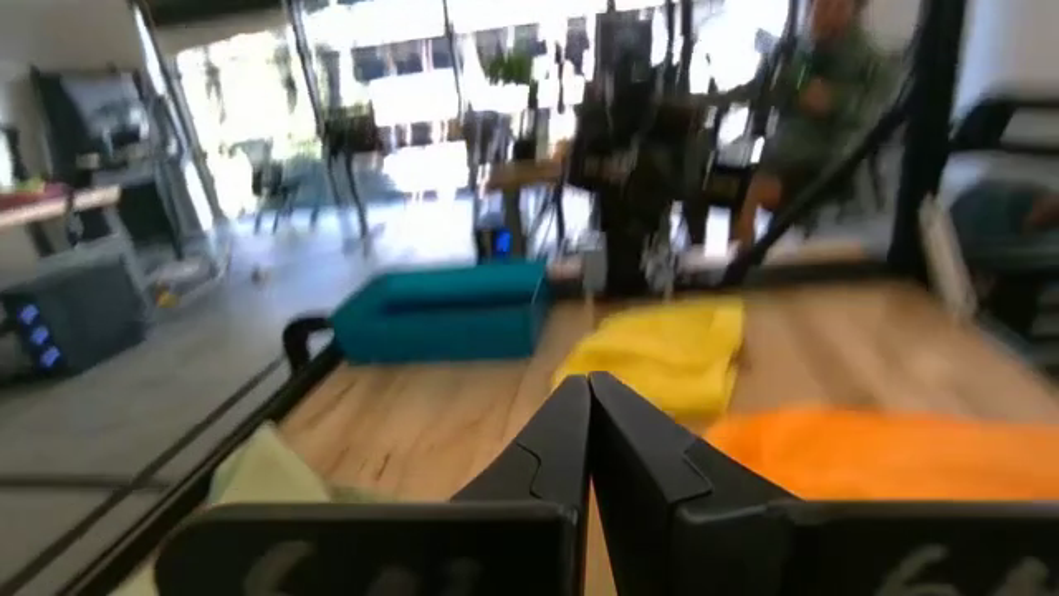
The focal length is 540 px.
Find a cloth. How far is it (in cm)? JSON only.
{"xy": [664, 346], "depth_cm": 54.8}
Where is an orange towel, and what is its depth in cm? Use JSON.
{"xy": [836, 454], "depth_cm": 40.1}
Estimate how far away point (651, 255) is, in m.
0.736
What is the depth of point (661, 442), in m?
0.073
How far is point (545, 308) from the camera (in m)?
0.709
